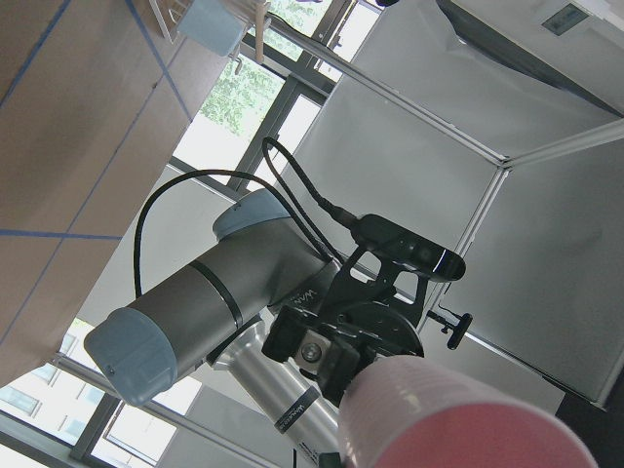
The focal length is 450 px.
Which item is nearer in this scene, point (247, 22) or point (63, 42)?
point (63, 42)

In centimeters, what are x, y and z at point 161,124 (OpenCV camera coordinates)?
(-36.5, -27.2, 109.6)

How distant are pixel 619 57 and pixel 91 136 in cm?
283.9

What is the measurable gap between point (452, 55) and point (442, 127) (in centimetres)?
175.7

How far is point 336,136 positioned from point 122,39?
80.54 inches

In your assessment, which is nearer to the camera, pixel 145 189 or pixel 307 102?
pixel 145 189

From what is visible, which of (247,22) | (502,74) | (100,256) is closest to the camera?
(247,22)

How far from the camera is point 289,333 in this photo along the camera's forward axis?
252mm

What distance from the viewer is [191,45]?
1.004 metres

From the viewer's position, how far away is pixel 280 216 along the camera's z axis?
46.7cm

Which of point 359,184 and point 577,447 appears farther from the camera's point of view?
point 359,184

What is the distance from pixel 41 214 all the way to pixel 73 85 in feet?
0.809

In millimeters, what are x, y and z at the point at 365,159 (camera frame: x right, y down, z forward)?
(313, -460, 2697)

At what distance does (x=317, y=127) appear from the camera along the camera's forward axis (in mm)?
2695

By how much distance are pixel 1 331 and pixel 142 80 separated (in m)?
0.550

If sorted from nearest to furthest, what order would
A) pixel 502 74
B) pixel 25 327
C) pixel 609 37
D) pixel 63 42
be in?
pixel 63 42 < pixel 25 327 < pixel 609 37 < pixel 502 74

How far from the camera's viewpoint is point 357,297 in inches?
13.87

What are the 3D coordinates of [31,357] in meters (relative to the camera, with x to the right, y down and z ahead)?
(-0.691, 0.297, 1.111)

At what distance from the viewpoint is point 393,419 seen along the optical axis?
134mm

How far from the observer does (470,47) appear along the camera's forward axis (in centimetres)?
293.0

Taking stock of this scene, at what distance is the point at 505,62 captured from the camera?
2.951 m

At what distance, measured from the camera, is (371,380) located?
175 millimetres

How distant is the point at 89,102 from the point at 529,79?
9.741ft
